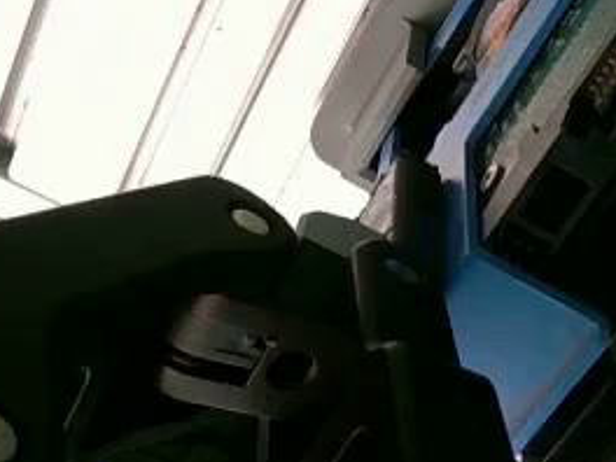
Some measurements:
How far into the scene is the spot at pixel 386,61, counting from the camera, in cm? 25.3 centimeters
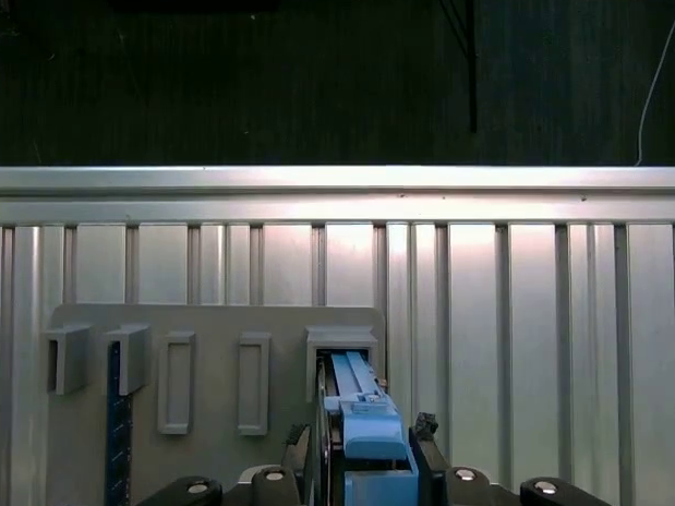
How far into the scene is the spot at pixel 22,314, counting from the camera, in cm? 26.7 centimeters
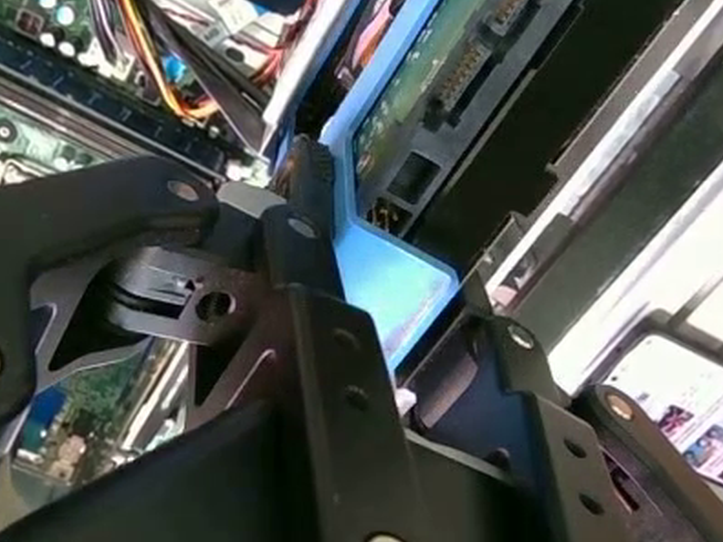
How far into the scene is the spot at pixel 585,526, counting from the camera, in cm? 8.2 centimeters
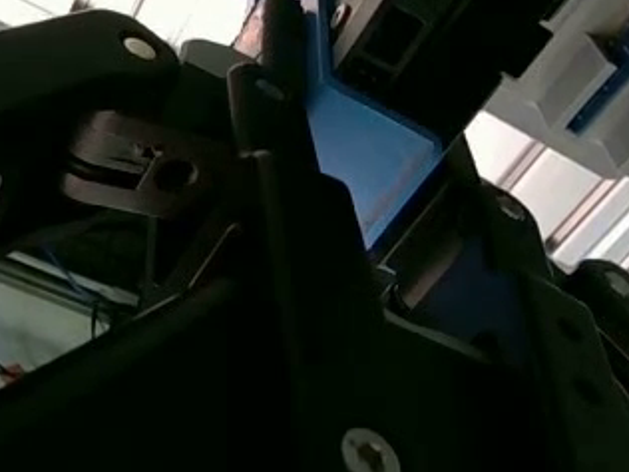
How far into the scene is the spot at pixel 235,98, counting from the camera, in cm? 10.9 centimeters
